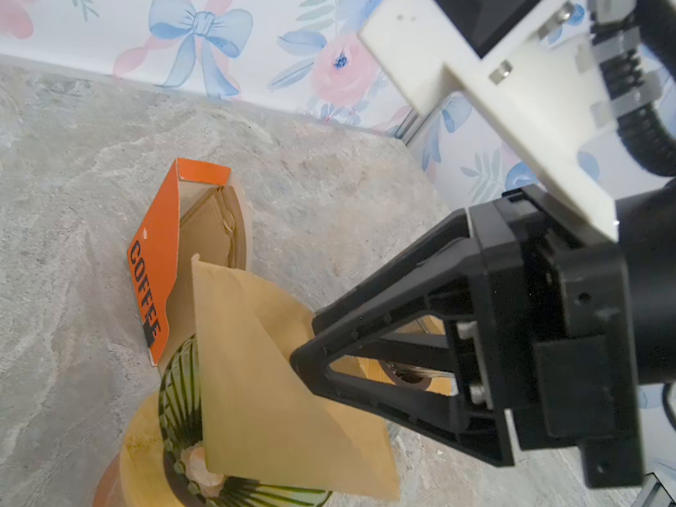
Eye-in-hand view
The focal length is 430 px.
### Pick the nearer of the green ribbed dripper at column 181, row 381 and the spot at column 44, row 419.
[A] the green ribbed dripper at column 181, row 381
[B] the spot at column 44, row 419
[A] the green ribbed dripper at column 181, row 381

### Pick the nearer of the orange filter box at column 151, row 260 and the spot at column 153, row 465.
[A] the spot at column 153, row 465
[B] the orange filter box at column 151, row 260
[A] the spot at column 153, row 465

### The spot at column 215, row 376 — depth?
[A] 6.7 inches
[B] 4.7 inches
[A] 6.7 inches

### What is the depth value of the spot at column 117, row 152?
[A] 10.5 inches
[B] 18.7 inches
[B] 18.7 inches

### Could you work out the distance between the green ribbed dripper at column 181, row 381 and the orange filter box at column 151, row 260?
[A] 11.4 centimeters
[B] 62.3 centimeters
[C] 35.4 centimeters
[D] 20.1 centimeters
[D] 20.1 centimeters

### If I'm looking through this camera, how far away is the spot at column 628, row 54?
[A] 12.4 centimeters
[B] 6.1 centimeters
[A] 12.4 centimeters

